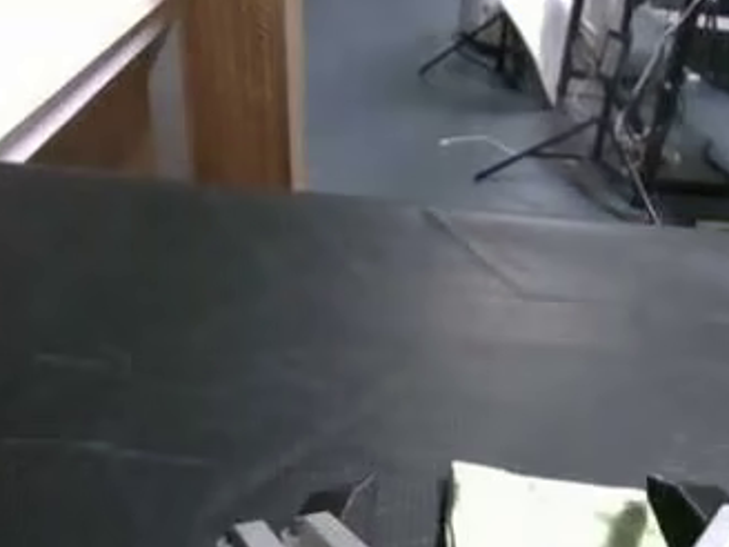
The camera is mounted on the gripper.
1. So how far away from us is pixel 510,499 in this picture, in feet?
0.7
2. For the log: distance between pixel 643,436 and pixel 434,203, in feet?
6.3
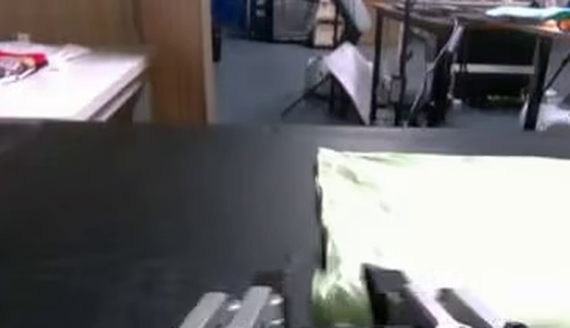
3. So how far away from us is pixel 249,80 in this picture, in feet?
14.4
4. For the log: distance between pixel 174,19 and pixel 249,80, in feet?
10.9
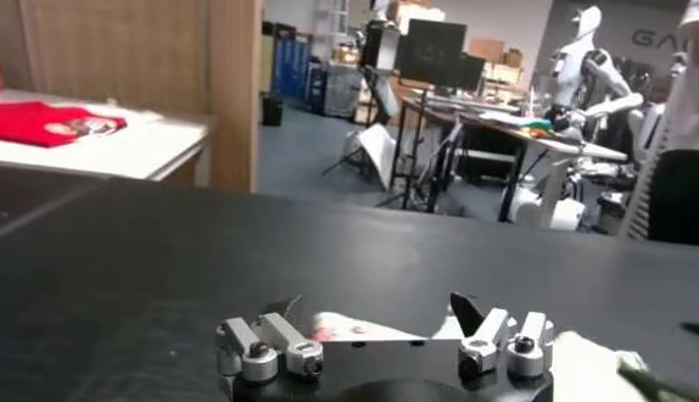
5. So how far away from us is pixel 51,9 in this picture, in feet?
3.8
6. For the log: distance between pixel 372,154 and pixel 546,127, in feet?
5.2
